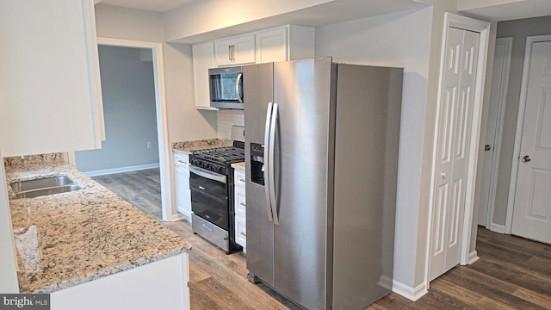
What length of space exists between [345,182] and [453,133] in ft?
3.76

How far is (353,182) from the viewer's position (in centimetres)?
243

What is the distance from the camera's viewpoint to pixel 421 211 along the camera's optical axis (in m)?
2.70

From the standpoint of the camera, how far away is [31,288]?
4.17 feet

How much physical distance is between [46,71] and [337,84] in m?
1.54

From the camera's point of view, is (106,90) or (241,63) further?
(106,90)

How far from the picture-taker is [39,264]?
1438 millimetres

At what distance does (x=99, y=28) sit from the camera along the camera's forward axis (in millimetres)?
3838

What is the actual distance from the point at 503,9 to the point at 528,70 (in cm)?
147

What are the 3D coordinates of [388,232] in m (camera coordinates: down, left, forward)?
(0.59, -0.86, 2.77)

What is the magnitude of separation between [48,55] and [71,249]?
847mm

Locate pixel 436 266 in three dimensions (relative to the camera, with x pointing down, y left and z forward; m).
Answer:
(0.93, -1.35, 3.05)

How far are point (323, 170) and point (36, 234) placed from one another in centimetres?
157

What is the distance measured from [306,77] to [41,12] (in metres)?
1.48

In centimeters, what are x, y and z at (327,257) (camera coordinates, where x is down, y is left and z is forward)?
(67, -34, 239)

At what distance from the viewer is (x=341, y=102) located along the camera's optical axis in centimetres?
226

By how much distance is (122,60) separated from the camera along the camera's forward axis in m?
6.98

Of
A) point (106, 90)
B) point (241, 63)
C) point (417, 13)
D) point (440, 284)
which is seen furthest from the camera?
point (106, 90)

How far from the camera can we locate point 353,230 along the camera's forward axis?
249 cm

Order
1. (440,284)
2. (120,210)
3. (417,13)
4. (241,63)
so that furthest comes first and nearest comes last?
(241,63)
(440,284)
(417,13)
(120,210)

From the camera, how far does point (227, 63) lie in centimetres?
380

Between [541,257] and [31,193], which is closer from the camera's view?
[31,193]

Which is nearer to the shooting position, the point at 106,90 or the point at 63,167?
the point at 63,167
